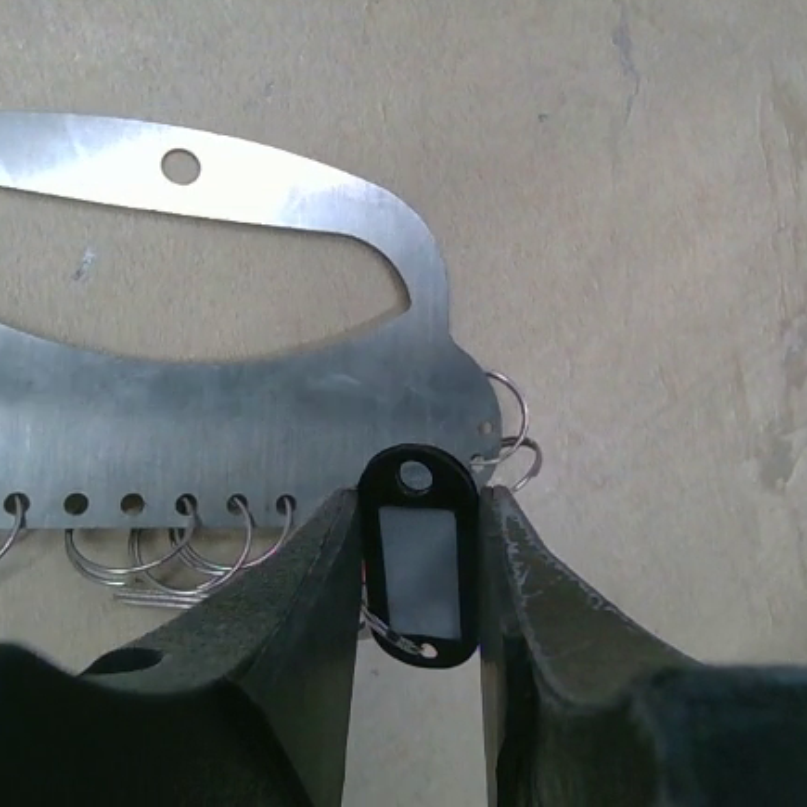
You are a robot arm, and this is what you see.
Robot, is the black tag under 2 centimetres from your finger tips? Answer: yes
